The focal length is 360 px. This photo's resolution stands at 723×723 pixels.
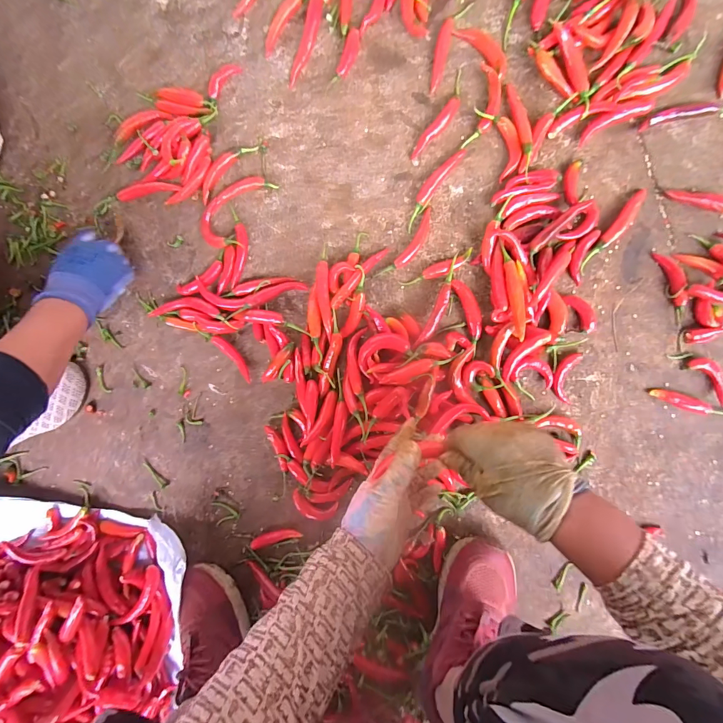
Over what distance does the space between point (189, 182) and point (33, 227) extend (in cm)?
27.7

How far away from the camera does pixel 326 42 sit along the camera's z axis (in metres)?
0.533

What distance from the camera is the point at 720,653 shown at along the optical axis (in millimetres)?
240

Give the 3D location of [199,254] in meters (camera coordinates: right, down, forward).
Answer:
(-0.251, -0.166, 0.560)

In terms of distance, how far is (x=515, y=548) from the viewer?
517 mm

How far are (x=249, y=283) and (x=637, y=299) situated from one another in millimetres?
549

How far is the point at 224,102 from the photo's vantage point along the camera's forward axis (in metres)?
0.549

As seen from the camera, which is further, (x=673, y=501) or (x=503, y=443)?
(x=673, y=501)

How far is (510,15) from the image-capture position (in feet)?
1.648

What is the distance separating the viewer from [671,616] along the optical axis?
0.842 feet

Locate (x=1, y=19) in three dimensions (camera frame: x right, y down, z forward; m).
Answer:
(-0.589, -0.560, 0.589)

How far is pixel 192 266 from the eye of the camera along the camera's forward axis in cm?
56.0

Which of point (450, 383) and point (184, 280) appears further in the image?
point (184, 280)

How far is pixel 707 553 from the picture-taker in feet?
1.597

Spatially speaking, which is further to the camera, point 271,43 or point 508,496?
point 271,43

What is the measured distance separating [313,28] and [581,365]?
2.035ft

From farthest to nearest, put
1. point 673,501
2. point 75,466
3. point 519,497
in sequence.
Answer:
1. point 75,466
2. point 673,501
3. point 519,497

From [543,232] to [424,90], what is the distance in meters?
0.269

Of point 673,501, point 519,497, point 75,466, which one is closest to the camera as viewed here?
point 519,497

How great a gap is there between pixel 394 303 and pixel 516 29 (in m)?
0.416

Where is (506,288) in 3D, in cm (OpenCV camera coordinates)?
(19.3, -9.7, 47.7)

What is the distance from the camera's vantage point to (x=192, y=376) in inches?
22.55

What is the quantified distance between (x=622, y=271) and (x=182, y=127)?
666mm
